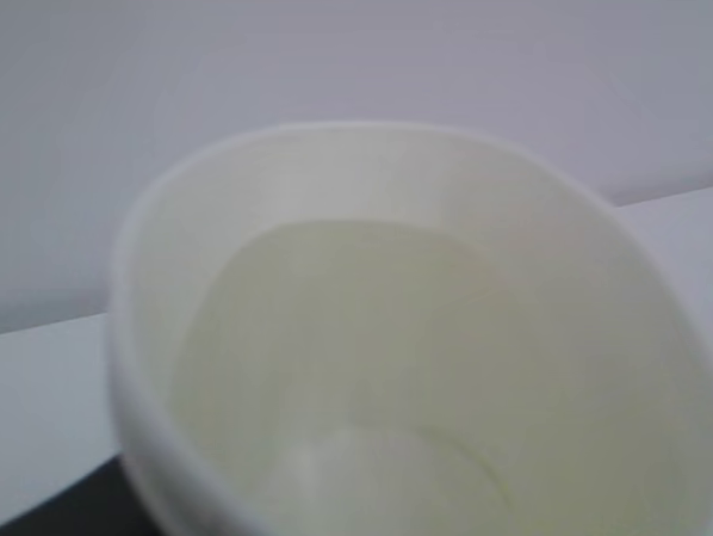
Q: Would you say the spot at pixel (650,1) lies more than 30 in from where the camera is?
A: No.
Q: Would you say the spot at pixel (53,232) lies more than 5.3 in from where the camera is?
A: Yes.
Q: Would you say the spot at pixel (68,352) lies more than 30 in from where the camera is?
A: No.
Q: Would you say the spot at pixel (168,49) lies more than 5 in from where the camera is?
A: Yes.
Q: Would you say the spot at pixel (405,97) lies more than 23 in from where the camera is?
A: No.
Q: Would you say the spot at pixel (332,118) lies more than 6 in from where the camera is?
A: Yes.
